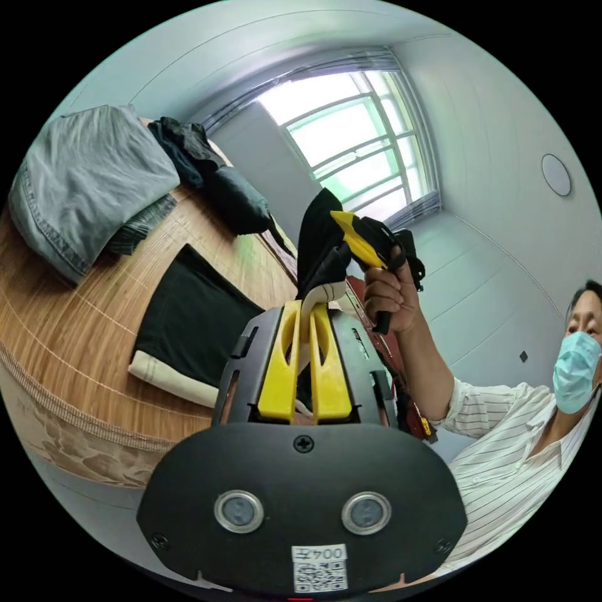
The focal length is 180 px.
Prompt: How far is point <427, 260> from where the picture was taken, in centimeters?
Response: Roughly 240.6 cm.

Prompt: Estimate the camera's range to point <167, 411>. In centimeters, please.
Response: I'd say 14.5 cm.

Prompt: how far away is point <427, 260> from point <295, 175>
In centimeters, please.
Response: 240.9 cm or so.

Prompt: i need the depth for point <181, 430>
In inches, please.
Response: 5.7 in from the camera.

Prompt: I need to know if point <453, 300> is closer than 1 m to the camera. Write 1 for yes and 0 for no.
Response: 0

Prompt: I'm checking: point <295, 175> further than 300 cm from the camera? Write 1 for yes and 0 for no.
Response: 0

